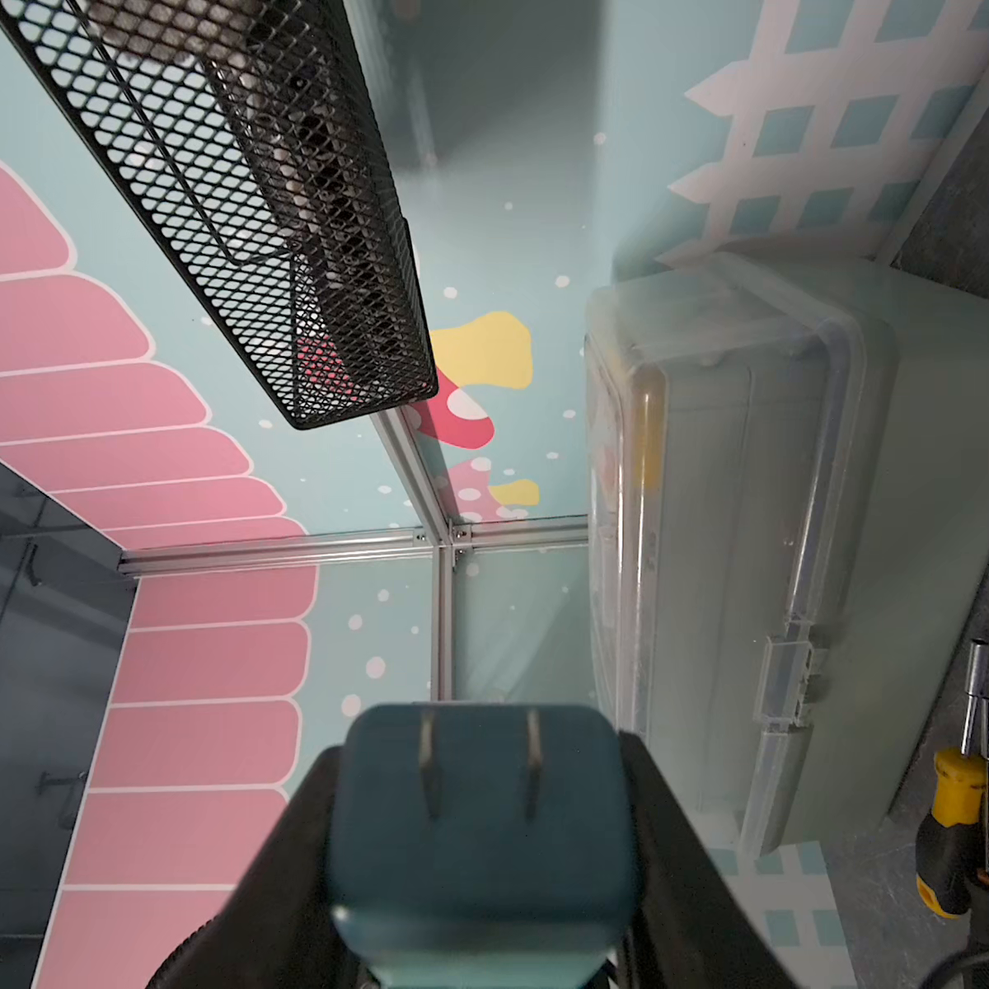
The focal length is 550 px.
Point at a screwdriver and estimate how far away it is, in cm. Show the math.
Location: (950, 829)
Endpoints: (935, 911), (985, 643)
Apparent span = sqrt((985 - 935)**2 + (911 - 643)**2) = 273 px
Real span ~ 17.5 cm
Depth = focal length * real span / apparent span = 550 * 17.5 / 273 = 35.3 cm
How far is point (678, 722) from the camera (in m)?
0.426
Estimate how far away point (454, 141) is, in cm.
37.6
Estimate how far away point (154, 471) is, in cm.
72.3
